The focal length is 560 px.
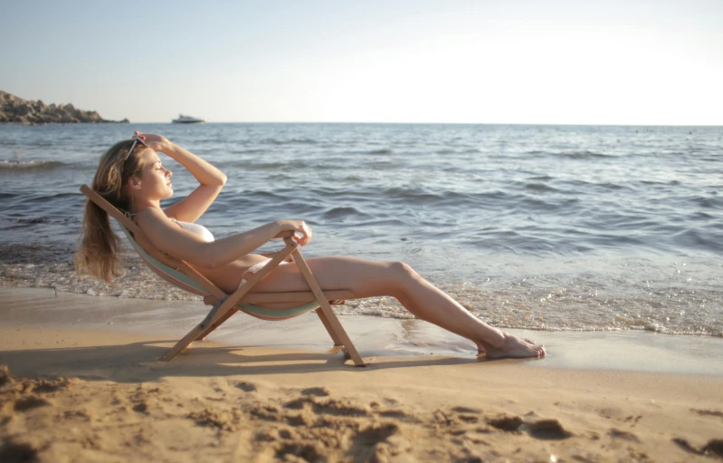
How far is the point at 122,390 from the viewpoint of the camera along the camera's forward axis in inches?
104

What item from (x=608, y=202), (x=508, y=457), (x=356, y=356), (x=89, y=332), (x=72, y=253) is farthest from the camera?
(x=608, y=202)

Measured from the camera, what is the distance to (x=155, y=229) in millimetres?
3104

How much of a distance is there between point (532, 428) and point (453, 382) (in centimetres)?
68

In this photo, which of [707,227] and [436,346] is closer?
[436,346]

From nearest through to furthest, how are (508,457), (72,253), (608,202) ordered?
(508,457) < (72,253) < (608,202)

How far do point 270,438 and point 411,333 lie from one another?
200cm

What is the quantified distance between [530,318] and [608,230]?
13.0 feet

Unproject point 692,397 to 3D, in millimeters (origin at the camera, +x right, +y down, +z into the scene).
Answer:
(1658, 829, 2793)

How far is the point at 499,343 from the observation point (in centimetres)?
338

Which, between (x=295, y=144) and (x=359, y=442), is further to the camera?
(x=295, y=144)

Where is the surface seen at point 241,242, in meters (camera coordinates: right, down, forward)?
(-0.65, 0.06, 2.99)

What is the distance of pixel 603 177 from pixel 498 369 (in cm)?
1188

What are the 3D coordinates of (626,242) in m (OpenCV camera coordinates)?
(3.31, 0.14, 6.96)

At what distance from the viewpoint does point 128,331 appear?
13.1 ft

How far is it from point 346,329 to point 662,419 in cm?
220

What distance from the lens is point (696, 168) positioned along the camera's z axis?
1496 cm

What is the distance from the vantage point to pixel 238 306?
10.7 feet

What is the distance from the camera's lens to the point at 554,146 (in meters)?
27.5

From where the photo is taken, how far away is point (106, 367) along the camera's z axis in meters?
3.05

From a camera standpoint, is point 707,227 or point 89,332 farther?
point 707,227

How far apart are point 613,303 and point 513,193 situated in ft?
22.2

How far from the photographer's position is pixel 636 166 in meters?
16.2
